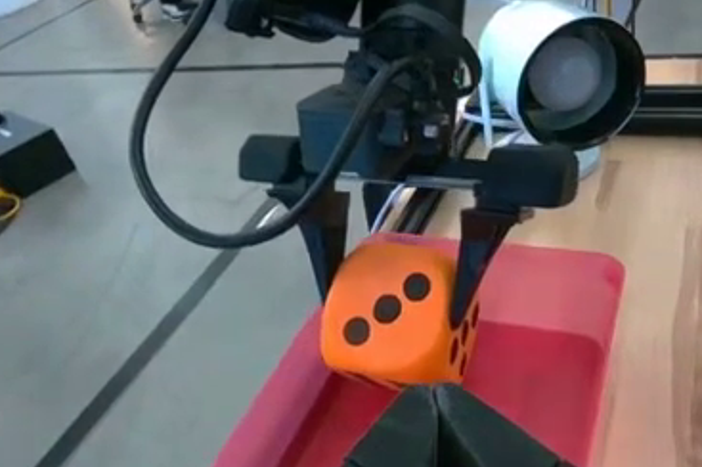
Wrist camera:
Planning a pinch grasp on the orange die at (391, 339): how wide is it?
Around 9.2 centimetres.

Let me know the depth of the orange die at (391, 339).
Around 35.1 centimetres.

